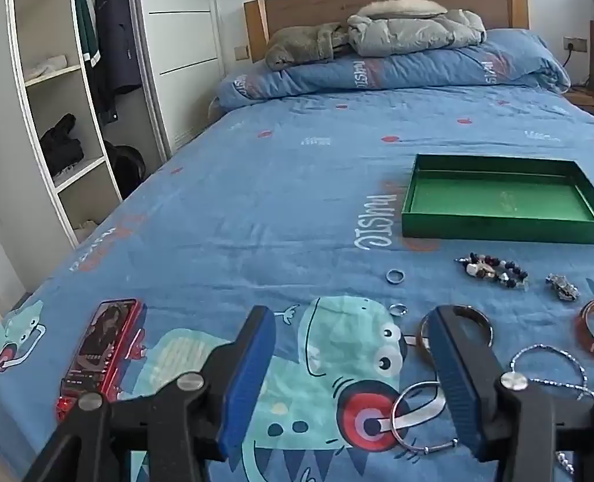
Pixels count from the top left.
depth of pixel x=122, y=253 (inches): 22.8
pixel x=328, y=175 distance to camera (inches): 26.0
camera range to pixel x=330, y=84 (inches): 53.8
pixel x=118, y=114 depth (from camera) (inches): 58.1
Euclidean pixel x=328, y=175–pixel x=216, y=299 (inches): 13.5
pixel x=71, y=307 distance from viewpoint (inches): 18.8
